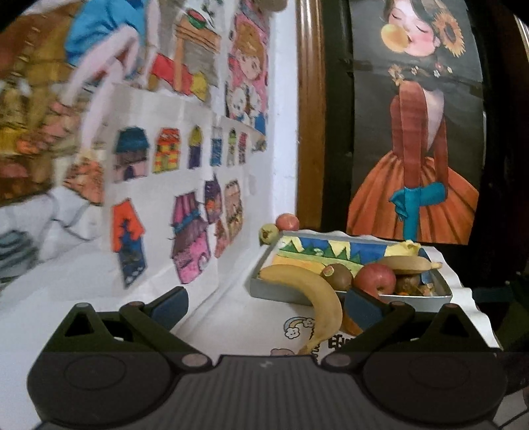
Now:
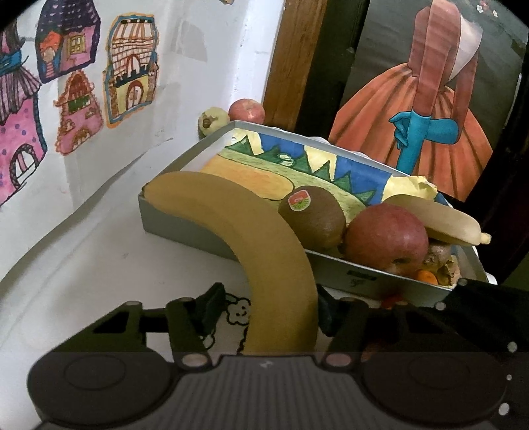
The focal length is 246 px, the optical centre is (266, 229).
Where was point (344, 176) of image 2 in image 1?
[356, 255]
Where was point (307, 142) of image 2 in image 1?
[329, 237]
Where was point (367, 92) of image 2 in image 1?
[367, 184]
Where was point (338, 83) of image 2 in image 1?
[345, 183]
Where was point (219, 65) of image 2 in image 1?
[265, 193]
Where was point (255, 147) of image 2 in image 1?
[298, 246]
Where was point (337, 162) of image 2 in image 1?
[350, 247]
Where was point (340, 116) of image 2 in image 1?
[352, 208]
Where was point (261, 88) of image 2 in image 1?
[292, 203]
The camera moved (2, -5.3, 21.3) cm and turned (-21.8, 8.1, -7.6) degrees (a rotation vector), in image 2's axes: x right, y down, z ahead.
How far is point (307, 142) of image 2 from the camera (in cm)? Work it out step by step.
In image 1: (329, 237)
Lens distortion: too large to triangulate
Estimated depth ~ 36.8 cm
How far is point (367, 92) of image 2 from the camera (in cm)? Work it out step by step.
In image 1: (367, 184)
Lens distortion: too large to triangulate
Estimated depth ~ 57.0 cm
